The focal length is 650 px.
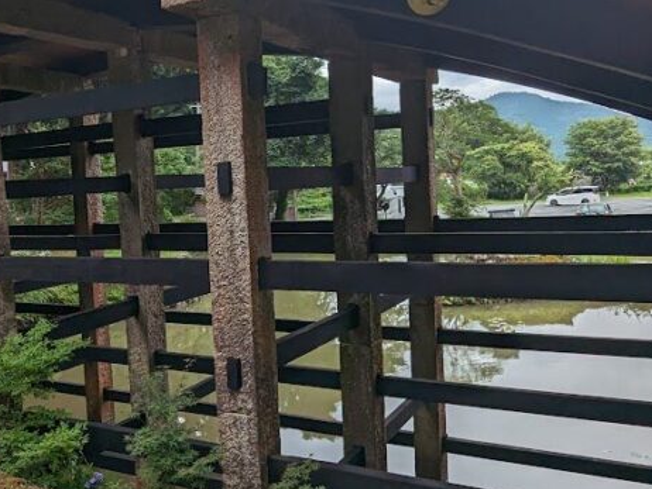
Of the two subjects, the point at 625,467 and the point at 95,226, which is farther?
the point at 95,226

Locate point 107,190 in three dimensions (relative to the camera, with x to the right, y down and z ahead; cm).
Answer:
(-248, -61, 707)

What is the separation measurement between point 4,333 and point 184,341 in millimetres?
16522

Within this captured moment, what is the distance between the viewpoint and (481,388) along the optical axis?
6.61 m

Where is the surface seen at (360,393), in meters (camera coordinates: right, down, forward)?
(0.31, 1.51, 6.72)

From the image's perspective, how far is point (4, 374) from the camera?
16.5 ft

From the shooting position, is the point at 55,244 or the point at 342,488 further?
the point at 55,244

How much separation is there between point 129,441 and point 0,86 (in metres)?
5.84

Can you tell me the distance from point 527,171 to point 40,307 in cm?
4050

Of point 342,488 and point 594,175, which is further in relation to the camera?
point 594,175

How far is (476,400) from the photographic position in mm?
6586

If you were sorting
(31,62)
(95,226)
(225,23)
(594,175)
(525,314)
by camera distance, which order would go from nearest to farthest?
(225,23) → (31,62) → (95,226) → (525,314) → (594,175)

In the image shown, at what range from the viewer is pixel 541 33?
399 cm

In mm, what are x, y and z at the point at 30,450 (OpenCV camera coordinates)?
(-2335, 1615, 4922)

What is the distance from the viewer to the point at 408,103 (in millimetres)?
7830

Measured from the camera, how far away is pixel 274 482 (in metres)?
4.78

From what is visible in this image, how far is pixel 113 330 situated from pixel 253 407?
45.2 feet

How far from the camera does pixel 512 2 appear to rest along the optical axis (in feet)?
13.0

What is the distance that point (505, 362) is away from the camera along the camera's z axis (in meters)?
17.5

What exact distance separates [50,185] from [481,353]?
14002mm

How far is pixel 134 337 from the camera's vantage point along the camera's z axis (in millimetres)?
8313

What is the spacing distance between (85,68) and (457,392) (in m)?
6.67

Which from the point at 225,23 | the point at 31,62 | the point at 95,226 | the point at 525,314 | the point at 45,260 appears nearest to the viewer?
the point at 225,23
